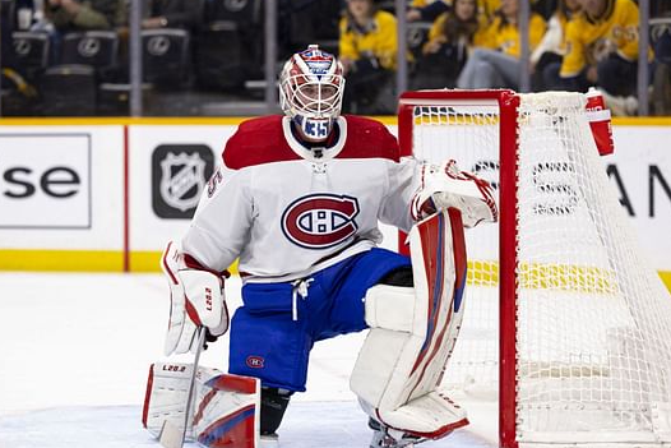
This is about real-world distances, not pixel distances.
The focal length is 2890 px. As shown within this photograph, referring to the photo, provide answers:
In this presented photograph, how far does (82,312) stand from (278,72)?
349 centimetres

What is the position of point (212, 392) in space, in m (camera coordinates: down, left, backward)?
(0.41, 0.30, -7.04)

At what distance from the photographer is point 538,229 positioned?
406 inches

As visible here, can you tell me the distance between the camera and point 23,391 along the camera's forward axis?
8.79 m

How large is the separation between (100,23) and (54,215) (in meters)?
1.30

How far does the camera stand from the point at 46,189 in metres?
15.2

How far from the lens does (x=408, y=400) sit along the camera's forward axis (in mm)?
6911

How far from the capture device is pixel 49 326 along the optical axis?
11.6m

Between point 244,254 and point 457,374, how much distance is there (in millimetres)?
1826

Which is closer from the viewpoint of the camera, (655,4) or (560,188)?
(560,188)

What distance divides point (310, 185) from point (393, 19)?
837 cm

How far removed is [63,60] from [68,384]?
724 cm

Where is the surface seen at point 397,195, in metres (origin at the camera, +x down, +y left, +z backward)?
(-0.07, -0.16, -7.34)

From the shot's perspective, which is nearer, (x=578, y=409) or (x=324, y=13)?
(x=578, y=409)

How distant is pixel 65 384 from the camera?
354 inches

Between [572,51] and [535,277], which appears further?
[572,51]

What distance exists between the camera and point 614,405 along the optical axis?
25.6 feet

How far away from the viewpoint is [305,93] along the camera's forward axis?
7007 mm

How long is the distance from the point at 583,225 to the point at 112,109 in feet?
25.9

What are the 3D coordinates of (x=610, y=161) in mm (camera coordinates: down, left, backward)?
(-292, -1283, -13455)

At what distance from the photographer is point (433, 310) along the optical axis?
6736 mm
